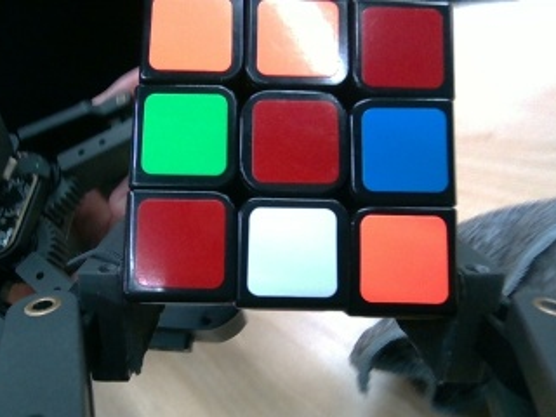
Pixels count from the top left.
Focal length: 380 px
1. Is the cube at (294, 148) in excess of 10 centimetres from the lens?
Nope.
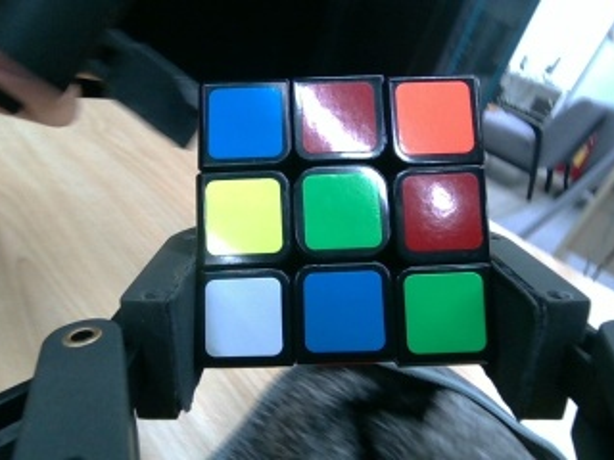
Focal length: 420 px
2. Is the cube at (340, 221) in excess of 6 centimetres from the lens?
Yep.
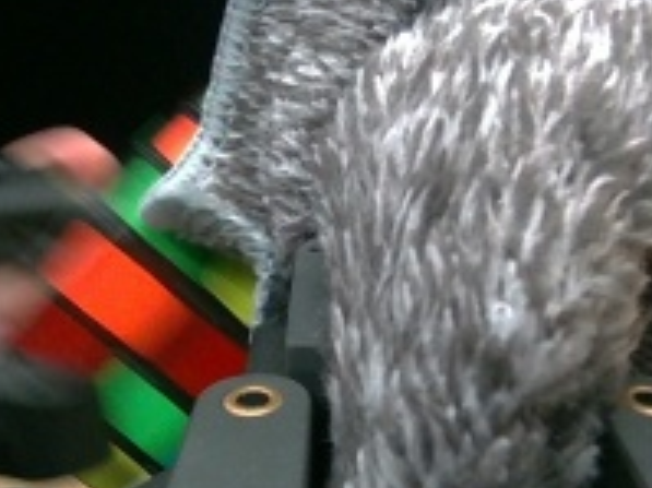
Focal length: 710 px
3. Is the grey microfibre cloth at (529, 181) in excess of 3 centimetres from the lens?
Yep.
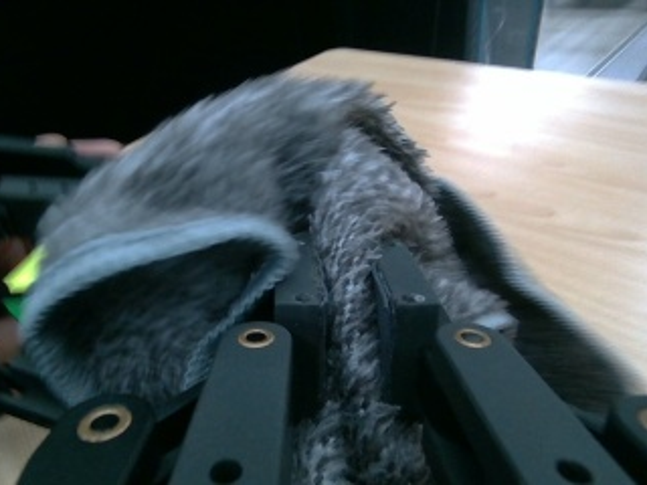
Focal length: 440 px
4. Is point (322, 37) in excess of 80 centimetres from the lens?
Yep.
